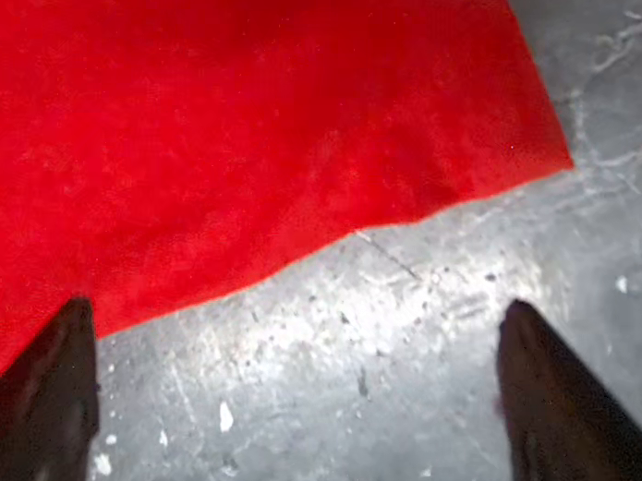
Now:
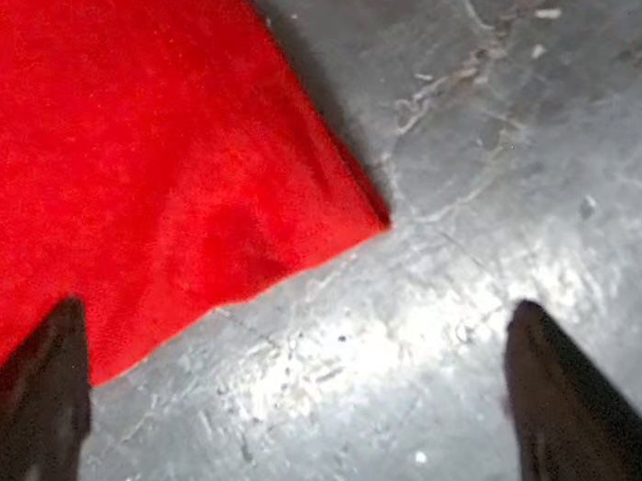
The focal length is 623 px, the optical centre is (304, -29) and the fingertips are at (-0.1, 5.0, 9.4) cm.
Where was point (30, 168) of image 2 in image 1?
[178, 61]
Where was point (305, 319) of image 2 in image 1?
[454, 254]
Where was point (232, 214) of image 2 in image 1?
[406, 134]
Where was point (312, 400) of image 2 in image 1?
[446, 337]
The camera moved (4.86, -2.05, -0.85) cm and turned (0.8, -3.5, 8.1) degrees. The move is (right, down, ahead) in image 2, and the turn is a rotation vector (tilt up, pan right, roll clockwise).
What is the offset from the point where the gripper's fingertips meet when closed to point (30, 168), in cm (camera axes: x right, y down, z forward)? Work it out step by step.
In image 1: (178, 61)
Lens distortion: small
With the camera's turn undone = (178, 61) rotated by (-0.8, 3.5, -8.1) degrees = (231, 83)
Shift in x = 231 - 30 = 201 px
Pixels from centre = 231 - 304 = -73 px
Depth = (focal length × move right - pixels from centre × move ahead) / shift = (623 × 4.86 - (-73) × (-0.85)) / 201 = (3027.78 - 62.05) / 201 = 2965.73 / 201 = 14.8 cm
Right of the camera ≈ -6.5 cm
Down from the camera ≈ 4.4 cm
Offset = (right, down, depth) - fingertips = (-6.5, 4.4, 14.8) - (-0.1, 5.0, 9.4) = (-6.4, -0.6, 5.4) cm
Between the fingers? no
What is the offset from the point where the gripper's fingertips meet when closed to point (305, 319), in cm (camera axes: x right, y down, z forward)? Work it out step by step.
In image 1: (454, 254)
Lens distortion: small
With the camera's turn undone = (454, 254) rotated by (-0.8, 3.5, -8.1) degrees = (536, 243)
Shift in x = 536 - 305 = 231 px
Pixels from centre = 536 - 304 = 232 px
Depth = (focal length × move right - pixels from centre × move ahead) / shift = (623 × 4.86 - 232 × (-0.85)) / 231 = (3027.78 - (-197.2)) / 231 = 3224.98 / 231 = 14.0 cm
Right of the camera ≈ 0.0 cm
Down from the camera ≈ 7.3 cm
Offset = (right, down, depth) - fingertips = (0.0, 7.3, 14.0) - (-0.1, 5.0, 9.4) = (0.1, 2.3, 4.6) cm
Between the fingers? no
